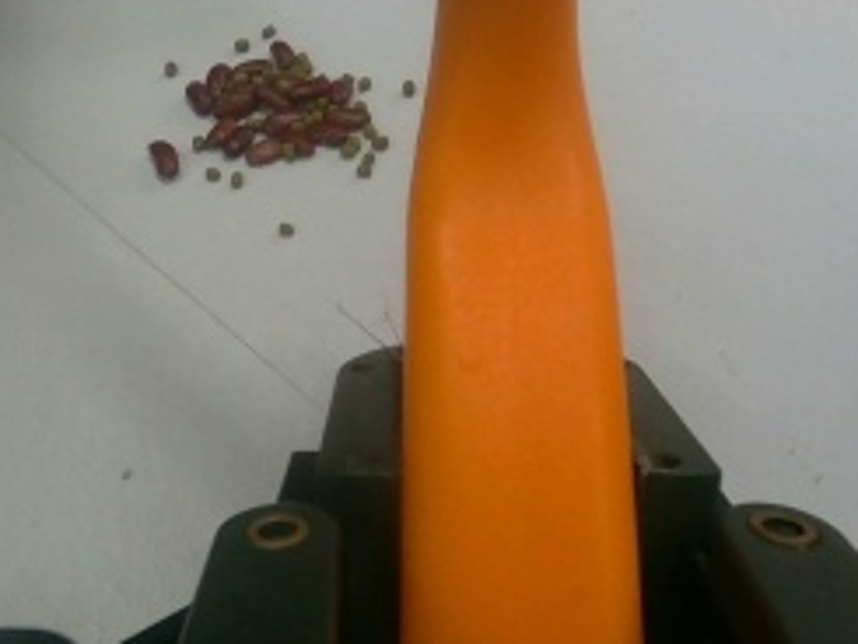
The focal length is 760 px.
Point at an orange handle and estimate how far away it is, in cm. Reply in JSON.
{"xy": [523, 635], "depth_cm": 6.9}
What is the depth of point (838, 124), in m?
0.26
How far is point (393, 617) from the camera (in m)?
0.08
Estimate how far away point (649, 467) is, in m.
0.08
